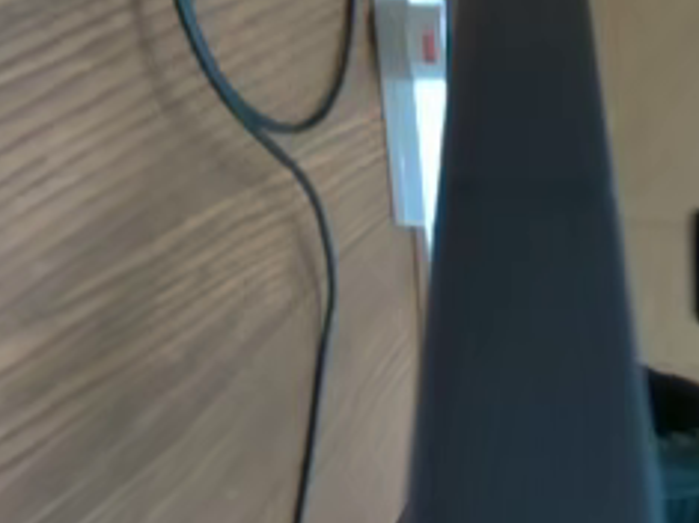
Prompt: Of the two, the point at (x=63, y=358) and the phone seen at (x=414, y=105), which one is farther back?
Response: That's the phone seen at (x=414, y=105).

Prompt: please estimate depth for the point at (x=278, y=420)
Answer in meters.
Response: The point at (x=278, y=420) sits about 0.530 m away.

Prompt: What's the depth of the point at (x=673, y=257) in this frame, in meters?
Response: Somewhere near 0.979 m.

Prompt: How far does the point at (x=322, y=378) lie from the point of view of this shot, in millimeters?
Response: The camera is 572 mm from the point at (x=322, y=378).

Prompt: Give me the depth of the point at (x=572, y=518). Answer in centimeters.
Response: Close to 6.6 cm.

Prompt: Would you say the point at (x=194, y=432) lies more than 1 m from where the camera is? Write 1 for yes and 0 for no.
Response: 0

